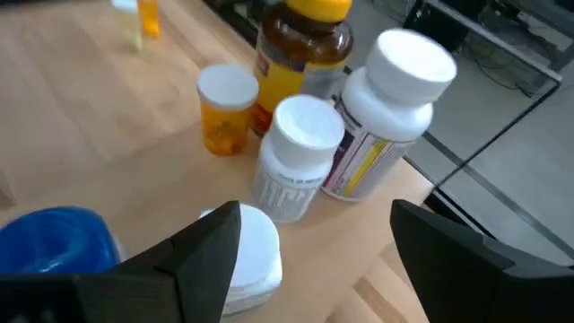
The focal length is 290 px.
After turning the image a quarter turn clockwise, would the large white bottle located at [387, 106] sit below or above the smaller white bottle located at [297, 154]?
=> Below
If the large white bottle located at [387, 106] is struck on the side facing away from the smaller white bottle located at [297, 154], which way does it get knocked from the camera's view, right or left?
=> Left
